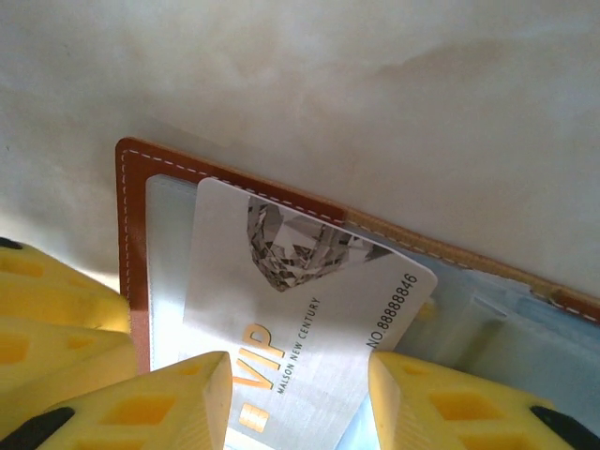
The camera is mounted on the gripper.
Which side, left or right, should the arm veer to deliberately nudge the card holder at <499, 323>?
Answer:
right
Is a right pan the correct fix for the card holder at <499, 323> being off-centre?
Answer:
yes
